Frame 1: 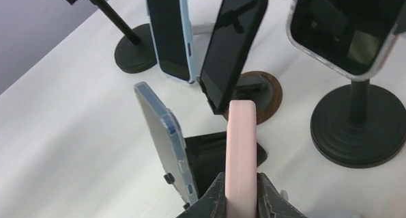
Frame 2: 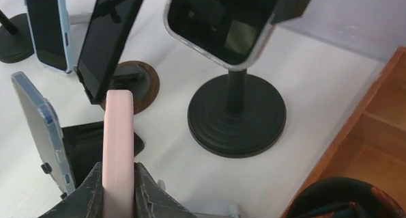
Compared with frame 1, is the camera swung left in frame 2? no
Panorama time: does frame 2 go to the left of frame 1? no
